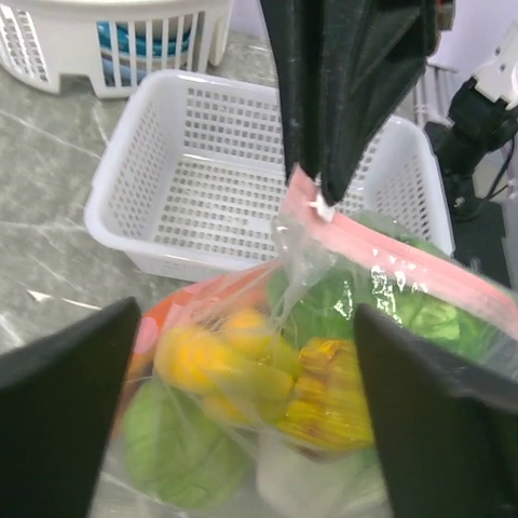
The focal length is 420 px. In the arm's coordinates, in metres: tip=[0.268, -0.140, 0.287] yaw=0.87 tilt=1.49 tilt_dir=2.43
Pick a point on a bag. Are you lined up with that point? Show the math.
Bag: at (280, 372)
Spot straight below the gripper: (232, 367)
Error right in the image ≈ 0.021 m
Error up in the image ≈ -0.003 m
Image right, in the arm's axes = (cos(yaw), sin(yaw)) = (cos(0.87), sin(0.87)) = (0.645, 0.764)
Image up, in the arm's axes = (-sin(yaw), cos(yaw)) = (-0.764, 0.645)
Move = error right · image right + error up · image up = 0.021 · (0.645, 0.764) + (-0.003) · (-0.764, 0.645) = (0.016, 0.014) m
Target = tip + move = (0.268, -0.140) + (0.016, 0.014) = (0.284, -0.126) m
Distance to move = √(0.016² + 0.014²) = 0.021 m
Lined up (within 0.02 m)? 0.021 ≥ 0.02, so no
